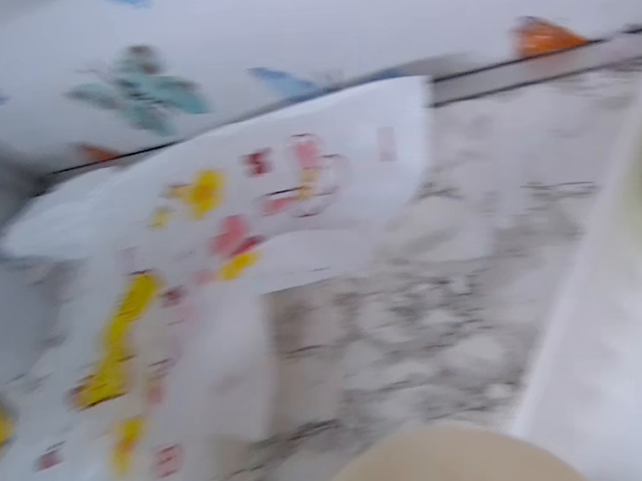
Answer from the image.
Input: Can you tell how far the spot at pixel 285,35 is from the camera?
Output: Estimated at 49.0 centimeters.
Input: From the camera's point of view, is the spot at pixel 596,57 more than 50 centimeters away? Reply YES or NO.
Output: NO.
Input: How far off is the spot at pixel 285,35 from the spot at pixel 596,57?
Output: roughly 25.2 centimeters
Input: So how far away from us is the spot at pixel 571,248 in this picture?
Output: Around 32.8 centimeters.
